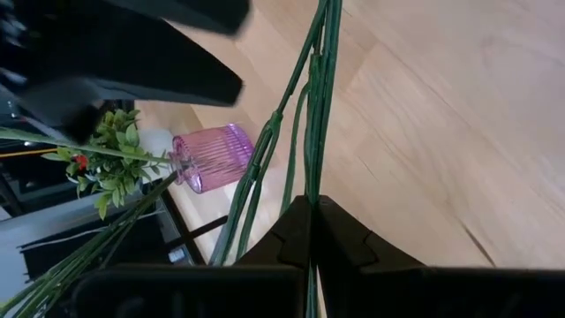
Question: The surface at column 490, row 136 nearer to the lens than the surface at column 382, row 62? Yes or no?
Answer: yes

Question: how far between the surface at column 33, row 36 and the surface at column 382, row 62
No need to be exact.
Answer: 17 cm

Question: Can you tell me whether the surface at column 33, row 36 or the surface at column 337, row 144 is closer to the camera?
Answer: the surface at column 33, row 36

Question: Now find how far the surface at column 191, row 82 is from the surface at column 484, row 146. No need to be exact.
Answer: 14 cm

